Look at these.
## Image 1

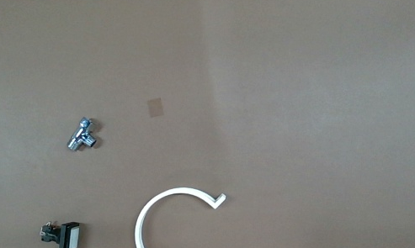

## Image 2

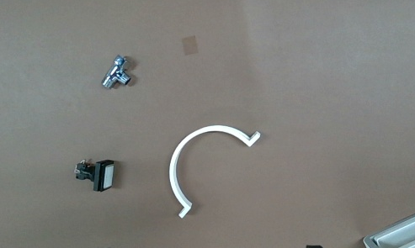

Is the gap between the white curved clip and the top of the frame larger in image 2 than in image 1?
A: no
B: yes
A
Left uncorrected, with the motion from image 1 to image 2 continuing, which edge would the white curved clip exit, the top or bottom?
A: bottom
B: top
B
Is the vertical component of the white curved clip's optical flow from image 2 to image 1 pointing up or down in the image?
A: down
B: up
A
